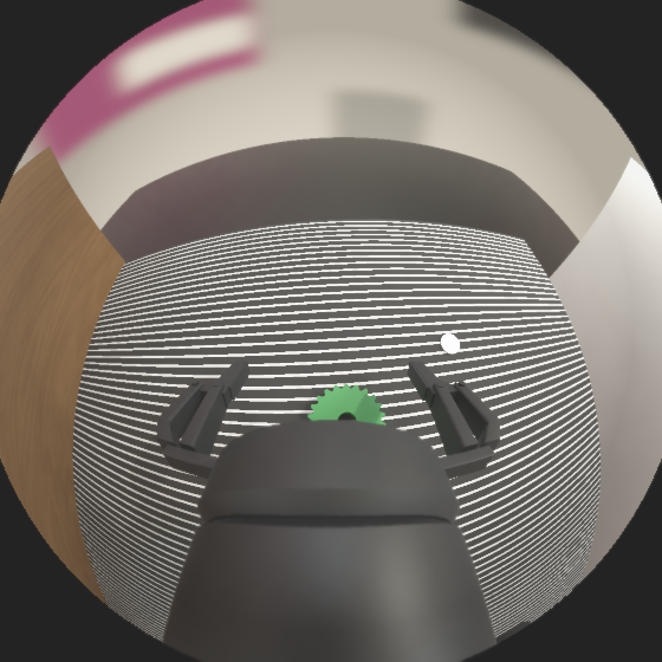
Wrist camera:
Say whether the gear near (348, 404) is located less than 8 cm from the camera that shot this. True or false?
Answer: False.
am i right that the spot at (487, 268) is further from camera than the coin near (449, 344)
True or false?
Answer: True.
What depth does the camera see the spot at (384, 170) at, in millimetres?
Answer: Approximately 2122 mm.
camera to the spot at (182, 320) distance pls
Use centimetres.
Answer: Approximately 21 cm.
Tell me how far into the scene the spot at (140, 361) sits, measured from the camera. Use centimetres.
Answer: Approximately 19 cm.
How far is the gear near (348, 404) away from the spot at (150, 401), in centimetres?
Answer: Approximately 20 cm.
